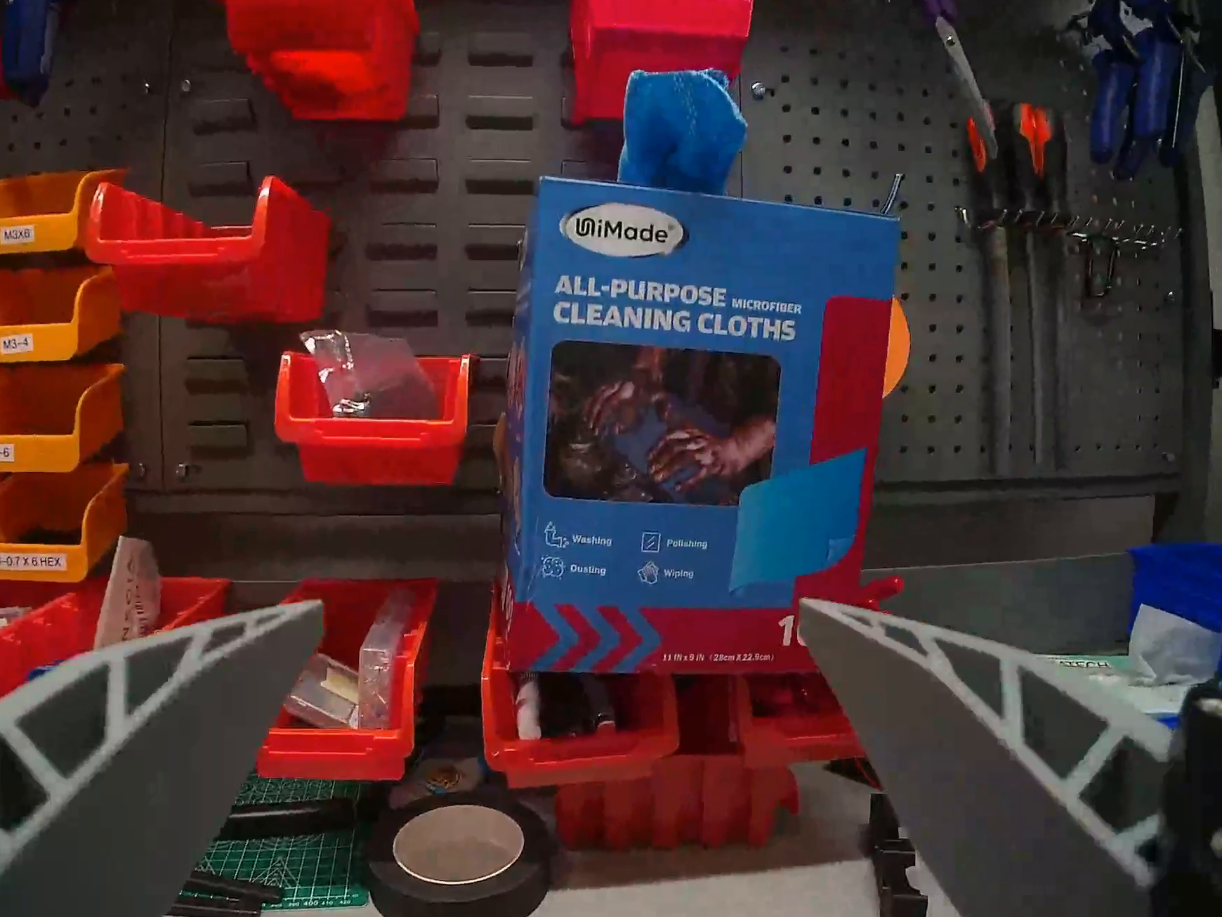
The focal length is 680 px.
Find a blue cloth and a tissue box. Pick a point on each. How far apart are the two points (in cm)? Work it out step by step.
Blue cloth: at (681, 116), depth ~ 32.1 cm
Tissue box: at (687, 456), depth ~ 32.6 cm
Difference in the image plane ~ 16.3 cm
Depth difference = 32.6 - 32.1 = 0.5 cm
Straight-line distance = sqrt(difference in the image plane**2 + depth difference**2) = sqrt(16.3**2 + 0.5**2) = 16.3 cm
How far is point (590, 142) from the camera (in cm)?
52.3
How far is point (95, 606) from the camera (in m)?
0.45
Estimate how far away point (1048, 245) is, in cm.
53.2
